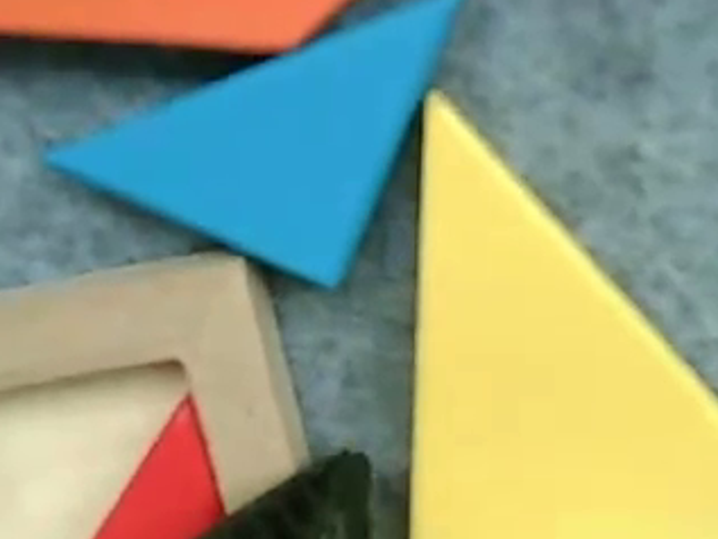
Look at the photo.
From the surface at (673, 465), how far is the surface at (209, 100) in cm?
About 6.6cm.

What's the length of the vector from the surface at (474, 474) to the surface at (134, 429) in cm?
About 4.1cm.

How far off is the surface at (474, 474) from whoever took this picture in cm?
About 11.8cm.

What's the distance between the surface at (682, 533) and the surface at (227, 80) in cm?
About 7.3cm.

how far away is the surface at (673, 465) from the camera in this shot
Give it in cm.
About 11.5cm.

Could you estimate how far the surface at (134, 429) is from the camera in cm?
About 12.5cm.

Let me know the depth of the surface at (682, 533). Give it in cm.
About 11.7cm.

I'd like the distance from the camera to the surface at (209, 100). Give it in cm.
About 10.9cm.

